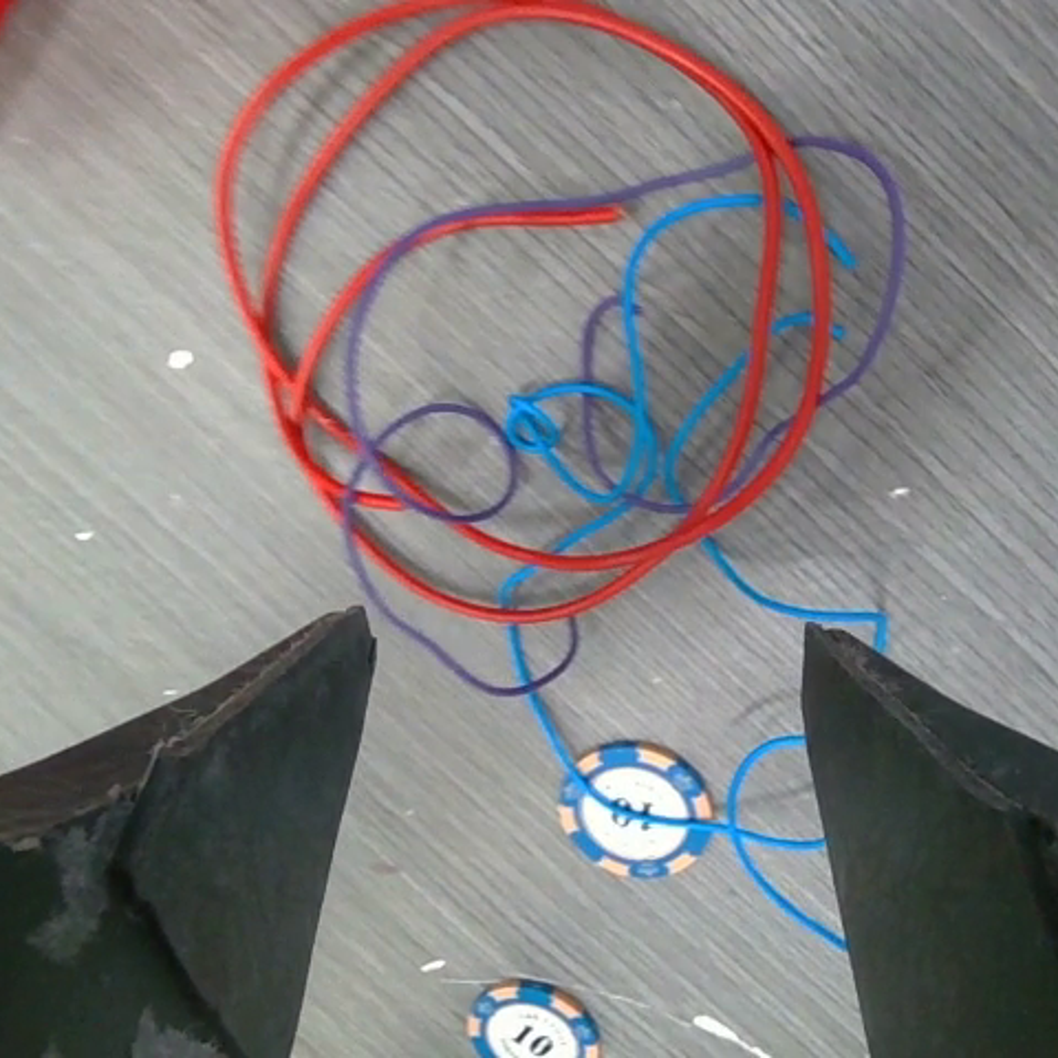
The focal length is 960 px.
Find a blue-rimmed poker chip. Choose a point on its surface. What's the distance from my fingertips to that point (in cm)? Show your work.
Where the fingertips would meet: at (581, 640), depth: about 14.9 cm
Blue-rimmed poker chip: at (527, 1019), depth: about 28.0 cm
Ahead = object depth - fingertip depth = 28.0 - 14.9 = 13.1 cm
Right of the fingertips: about -1.8 cm
Down from the fingertips: about 12.7 cm
Distance = sqrt(ahead^2 + right^2 + down^2) = sqrt(13.1^2 + (-1.8)^2 + 12.7^2) = 18.3 cm
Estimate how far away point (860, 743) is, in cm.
11.7
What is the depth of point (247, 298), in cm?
22.2
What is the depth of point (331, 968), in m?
0.29
